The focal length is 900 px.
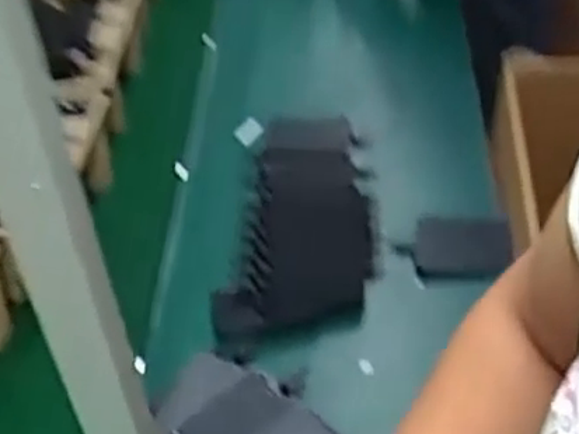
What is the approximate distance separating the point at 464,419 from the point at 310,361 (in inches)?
14.38

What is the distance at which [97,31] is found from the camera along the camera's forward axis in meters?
1.094

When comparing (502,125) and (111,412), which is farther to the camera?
(502,125)

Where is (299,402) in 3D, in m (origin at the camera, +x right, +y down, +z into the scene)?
(0.008, 0.158, 0.763)

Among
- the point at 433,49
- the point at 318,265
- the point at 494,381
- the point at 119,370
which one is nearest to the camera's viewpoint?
the point at 494,381

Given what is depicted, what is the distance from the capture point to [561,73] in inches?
40.89

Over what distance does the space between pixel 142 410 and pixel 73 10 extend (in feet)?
2.050

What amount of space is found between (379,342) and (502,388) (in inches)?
15.41

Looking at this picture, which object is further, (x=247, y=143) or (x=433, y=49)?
(x=433, y=49)

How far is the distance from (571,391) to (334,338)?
52.4cm

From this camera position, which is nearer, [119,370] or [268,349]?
[119,370]

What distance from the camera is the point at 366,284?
868 millimetres

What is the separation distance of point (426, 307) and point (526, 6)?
0.929 metres

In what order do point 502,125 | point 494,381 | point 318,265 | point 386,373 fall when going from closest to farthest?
point 494,381
point 386,373
point 318,265
point 502,125

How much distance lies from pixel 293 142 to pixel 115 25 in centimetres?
27.6

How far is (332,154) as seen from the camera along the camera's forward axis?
3.312ft

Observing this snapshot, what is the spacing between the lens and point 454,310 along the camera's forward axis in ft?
2.772

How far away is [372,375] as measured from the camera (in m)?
0.789

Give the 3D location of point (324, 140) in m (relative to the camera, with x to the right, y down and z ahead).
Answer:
(0.040, -0.087, 1.023)

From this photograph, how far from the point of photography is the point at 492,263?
0.865 m

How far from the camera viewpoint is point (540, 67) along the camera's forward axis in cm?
103.2

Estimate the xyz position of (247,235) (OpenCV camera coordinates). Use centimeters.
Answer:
(-4.2, 1.9, 91.1)

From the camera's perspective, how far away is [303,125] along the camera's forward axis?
1034 millimetres
